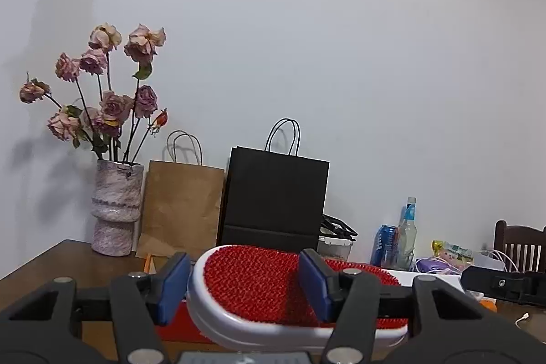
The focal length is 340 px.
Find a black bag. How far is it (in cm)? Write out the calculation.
Pixel: (272, 207)
Edges: (226, 177), (325, 191)
Span in the image = sqrt((325 - 226)^2 + (191 - 177)^2) = 100 px
True span ≈ 26.2 cm
Distance from the camera = focal length * true span / span in the image = 340 * 26.2 / 100 = 89.1 cm
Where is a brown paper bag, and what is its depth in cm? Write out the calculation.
Pixel: (181, 211)
Edges: (143, 207), (218, 216)
Span in the image = sqrt((218 - 143)^2 + (216 - 207)^2) = 76 px
True span ≈ 20.5 cm
Distance from the camera = focal length * true span / span in the image = 340 * 20.5 / 76 = 91.7 cm
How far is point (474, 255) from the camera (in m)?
0.860
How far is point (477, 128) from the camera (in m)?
1.082
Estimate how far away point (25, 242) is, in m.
0.874
